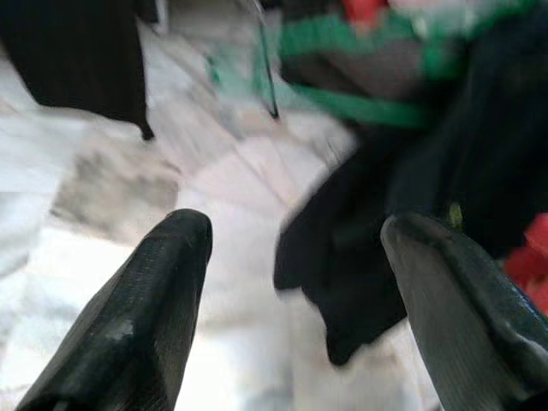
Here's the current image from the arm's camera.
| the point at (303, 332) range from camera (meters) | 0.848 |
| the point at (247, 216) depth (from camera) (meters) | 0.992 |
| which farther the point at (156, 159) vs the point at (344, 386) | point at (156, 159) |
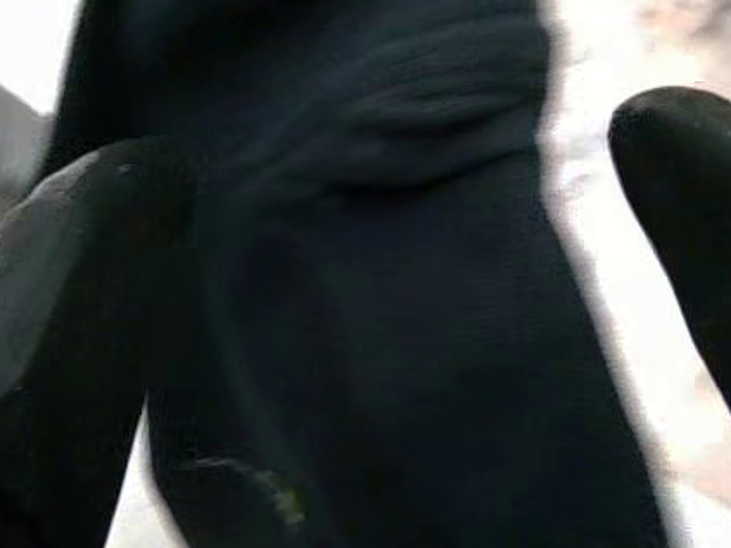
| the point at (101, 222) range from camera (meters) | 0.072 |
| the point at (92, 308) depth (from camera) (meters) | 0.067 |
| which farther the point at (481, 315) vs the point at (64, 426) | point at (481, 315) |
